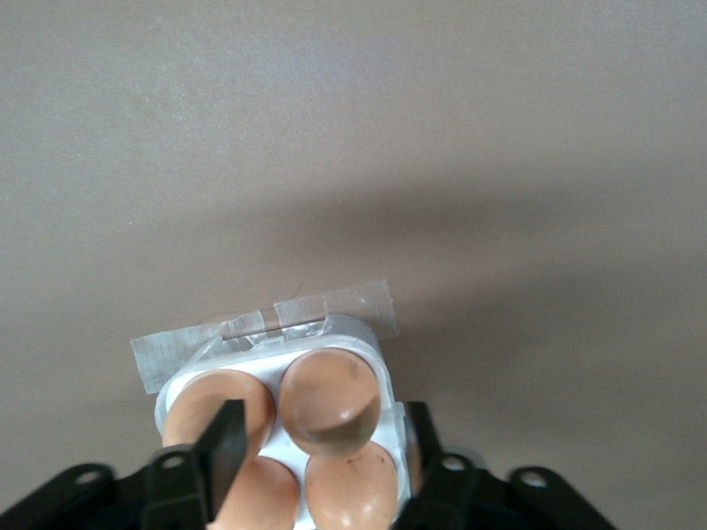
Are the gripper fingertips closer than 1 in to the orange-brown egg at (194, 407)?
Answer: no
